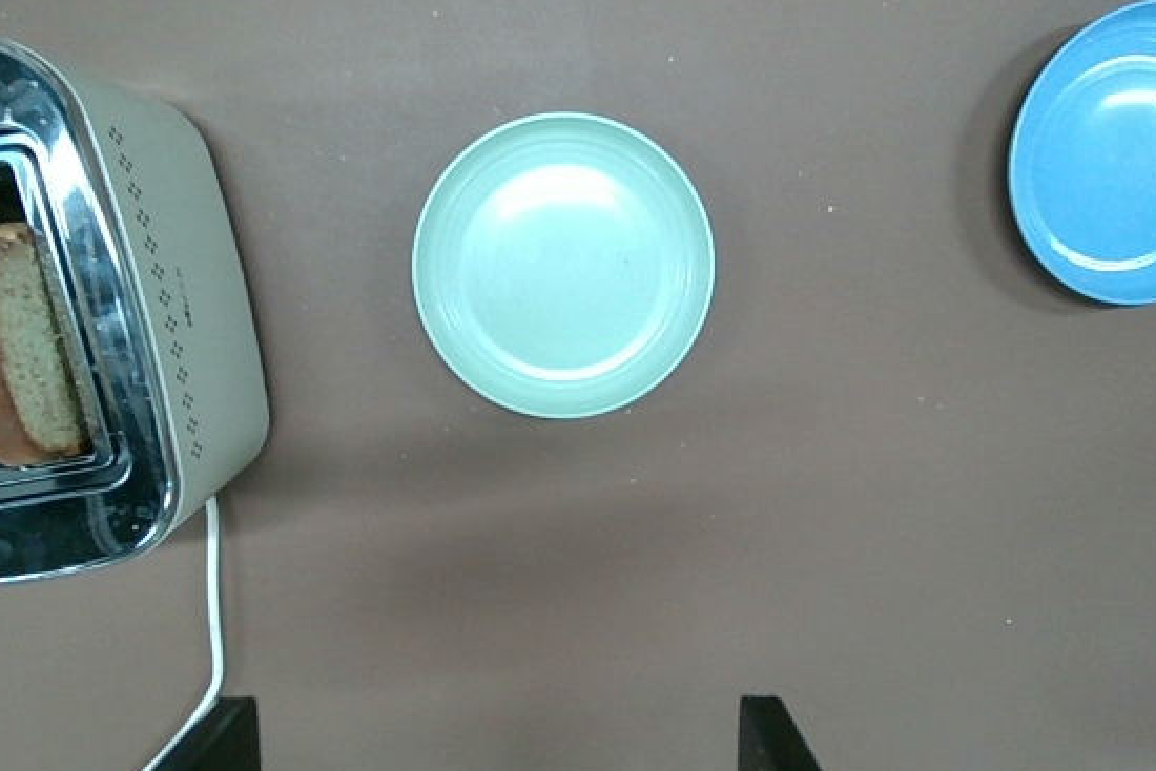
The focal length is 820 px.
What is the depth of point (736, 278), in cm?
56.4
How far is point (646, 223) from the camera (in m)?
0.545
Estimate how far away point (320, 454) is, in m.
0.572
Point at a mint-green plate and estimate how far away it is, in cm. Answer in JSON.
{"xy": [566, 265], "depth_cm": 55.0}
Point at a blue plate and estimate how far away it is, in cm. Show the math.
Position in the image: (1125, 150)
Endpoints: (1112, 11), (1112, 303)
Apparent span = 303 - 11 = 292 px
True span ~ 19.0 cm
Depth = focal length * true span / apparent span = 820 * 19.0 / 292 = 53.4 cm
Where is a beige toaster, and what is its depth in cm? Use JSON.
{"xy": [190, 311], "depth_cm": 43.1}
